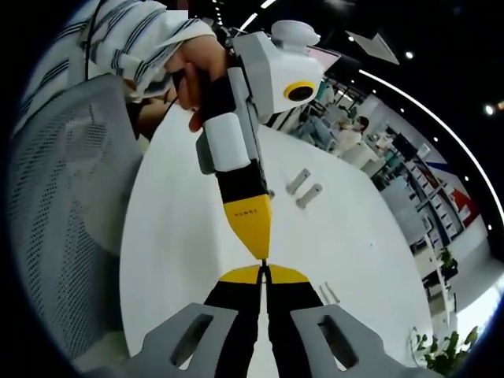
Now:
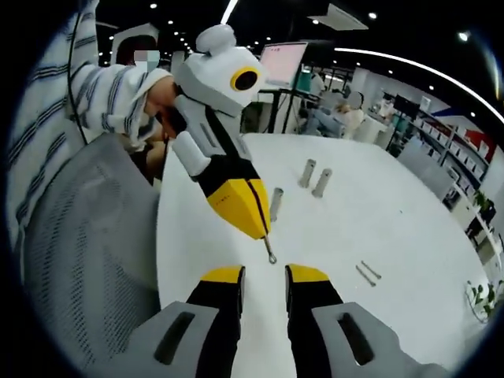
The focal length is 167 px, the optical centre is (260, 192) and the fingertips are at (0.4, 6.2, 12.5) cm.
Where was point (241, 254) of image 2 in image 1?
[220, 249]
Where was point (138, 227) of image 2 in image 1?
[111, 183]
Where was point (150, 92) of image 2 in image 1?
[186, 44]
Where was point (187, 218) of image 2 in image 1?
[167, 191]
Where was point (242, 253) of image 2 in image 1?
[219, 247]
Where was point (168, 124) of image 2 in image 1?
[190, 89]
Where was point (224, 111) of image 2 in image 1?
[257, 107]
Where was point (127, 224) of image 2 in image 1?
[101, 178]
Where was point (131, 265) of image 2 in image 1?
[94, 224]
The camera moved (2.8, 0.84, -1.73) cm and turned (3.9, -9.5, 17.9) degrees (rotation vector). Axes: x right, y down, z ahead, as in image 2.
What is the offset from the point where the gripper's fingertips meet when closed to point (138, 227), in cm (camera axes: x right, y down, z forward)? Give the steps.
Match in image 1: (111, 183)
Lens distortion: too large to triangulate
Estimated depth ~ 20.9 cm
Right of the camera ~ -19.3 cm
Down from the camera ~ 5.5 cm
Offset = (right, down, depth) - fingertips = (-19.3, 5.5, 20.9) - (0.4, 6.2, 12.5) = (-19.7, -0.7, 8.4) cm
Would the fingertips close on that exact spot? no
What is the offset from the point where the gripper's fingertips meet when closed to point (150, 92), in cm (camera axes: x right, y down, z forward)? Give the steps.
Match in image 1: (186, 44)
Lens distortion: too large to triangulate
Estimated depth ~ 13.1 cm
Right of the camera ~ -12.2 cm
Down from the camera ~ -11.2 cm
Offset = (right, down, depth) - fingertips = (-12.2, -11.2, 13.1) - (0.4, 6.2, 12.5) = (-12.6, -17.4, 0.6) cm
Would the fingertips close on that exact spot? no
